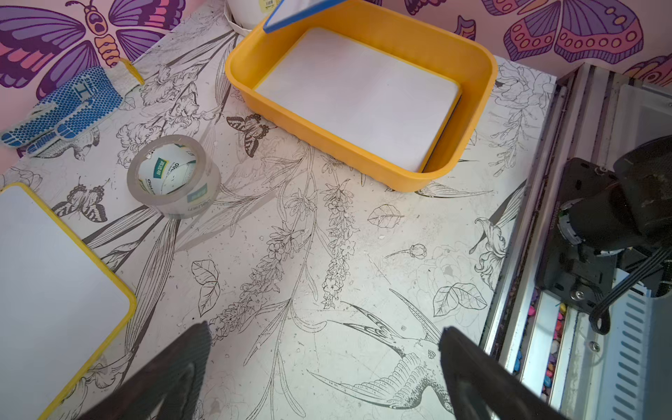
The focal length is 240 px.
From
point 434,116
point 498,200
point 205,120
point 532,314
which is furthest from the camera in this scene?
point 205,120

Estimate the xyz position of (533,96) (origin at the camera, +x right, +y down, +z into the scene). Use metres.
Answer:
(0.356, -0.173, 0.400)

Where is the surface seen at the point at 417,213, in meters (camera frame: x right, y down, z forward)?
(0.130, 0.010, 0.331)

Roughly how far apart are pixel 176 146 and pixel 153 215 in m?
0.099

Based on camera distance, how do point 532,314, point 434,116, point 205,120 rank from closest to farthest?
point 532,314 < point 434,116 < point 205,120

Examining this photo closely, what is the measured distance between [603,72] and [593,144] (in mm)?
154

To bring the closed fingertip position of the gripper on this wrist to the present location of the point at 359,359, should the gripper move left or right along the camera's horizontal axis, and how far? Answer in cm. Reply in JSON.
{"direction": "right", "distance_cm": 4.0}

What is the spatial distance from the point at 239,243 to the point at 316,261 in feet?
0.352

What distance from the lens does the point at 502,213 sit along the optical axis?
328mm

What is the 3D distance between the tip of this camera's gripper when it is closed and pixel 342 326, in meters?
0.207

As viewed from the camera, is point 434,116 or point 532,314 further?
point 434,116

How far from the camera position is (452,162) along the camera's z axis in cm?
27.4

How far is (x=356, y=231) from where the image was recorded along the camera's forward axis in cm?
32.4

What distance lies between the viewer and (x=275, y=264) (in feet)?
1.020

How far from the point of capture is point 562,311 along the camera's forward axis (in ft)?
0.927

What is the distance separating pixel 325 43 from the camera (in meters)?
0.429

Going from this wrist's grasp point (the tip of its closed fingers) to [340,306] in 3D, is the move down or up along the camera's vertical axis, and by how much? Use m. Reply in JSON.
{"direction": "down", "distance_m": 0.066}

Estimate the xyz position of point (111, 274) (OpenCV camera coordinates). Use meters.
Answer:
(-0.278, 0.085, 0.308)

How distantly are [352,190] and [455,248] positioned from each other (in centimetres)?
15.5

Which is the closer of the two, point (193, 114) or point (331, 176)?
point (331, 176)

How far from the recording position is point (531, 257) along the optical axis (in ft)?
0.992

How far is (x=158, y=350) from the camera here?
10.95 inches

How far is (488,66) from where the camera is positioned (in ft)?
1.105

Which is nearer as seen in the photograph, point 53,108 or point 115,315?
point 115,315

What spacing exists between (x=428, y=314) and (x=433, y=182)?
171mm

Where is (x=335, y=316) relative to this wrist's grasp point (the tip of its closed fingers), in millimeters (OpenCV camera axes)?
(13, 76, 191)

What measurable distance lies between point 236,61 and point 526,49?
1.745 ft
